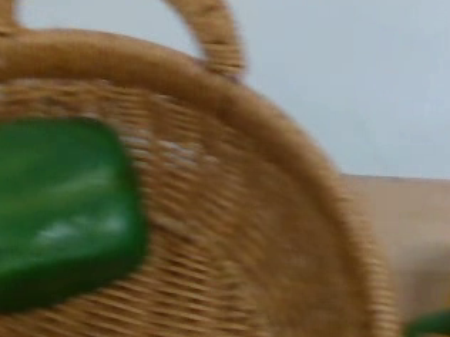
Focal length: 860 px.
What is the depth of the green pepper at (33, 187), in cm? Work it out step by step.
Real span ≈ 7.6 cm
Endpoints: (22, 120), (53, 303)
Span in pixels = √((53 - 22)² + (303 - 120)²) = 186 px
Depth = focal length × real span / span in pixels = 860 × 7.6 / 186 = 35.1 cm
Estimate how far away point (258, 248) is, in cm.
36.8
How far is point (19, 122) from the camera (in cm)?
33.6
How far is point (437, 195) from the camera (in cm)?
38.9
